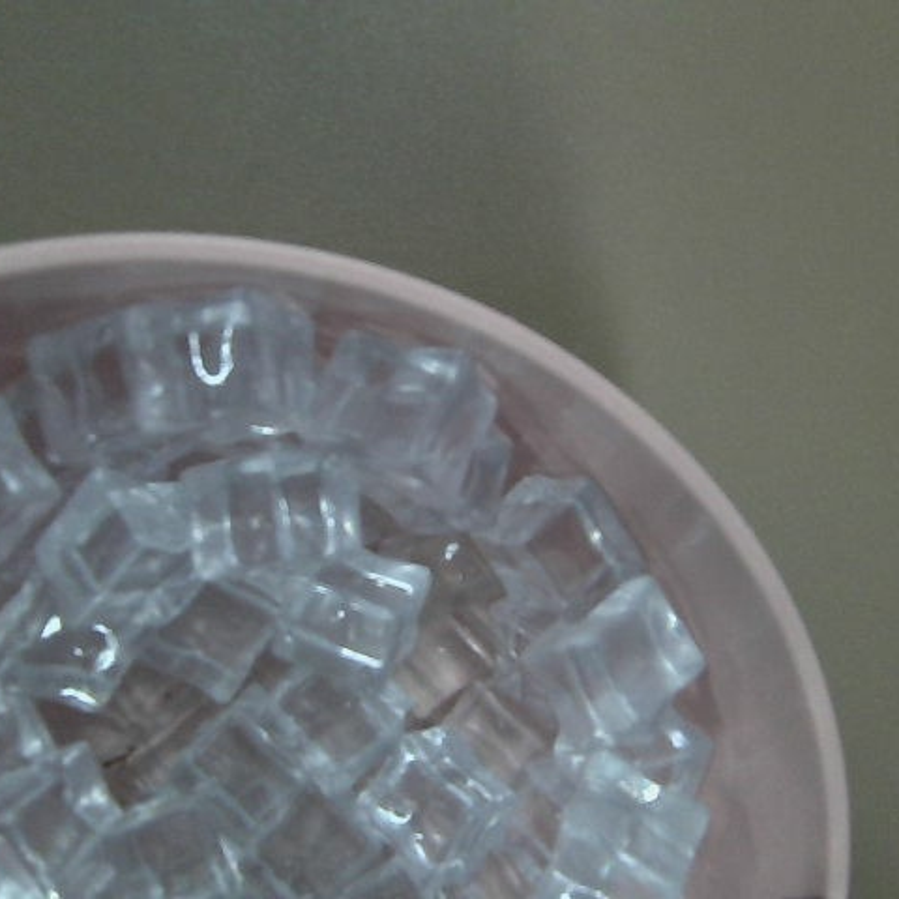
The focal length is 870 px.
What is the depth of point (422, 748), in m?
0.183
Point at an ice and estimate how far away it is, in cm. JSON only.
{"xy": [611, 669], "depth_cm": 17.3}
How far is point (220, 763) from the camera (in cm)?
17.9
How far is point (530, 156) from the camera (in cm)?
21.3
